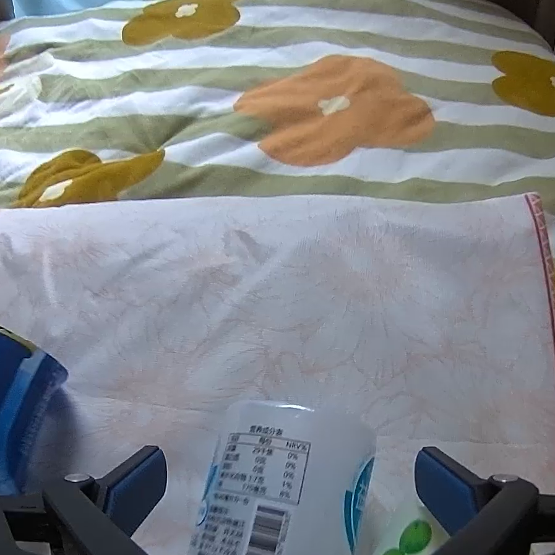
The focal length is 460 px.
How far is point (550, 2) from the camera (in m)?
0.777
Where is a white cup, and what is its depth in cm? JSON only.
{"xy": [289, 473], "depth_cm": 15.0}
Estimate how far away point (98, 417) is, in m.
0.223
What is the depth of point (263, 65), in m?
0.662
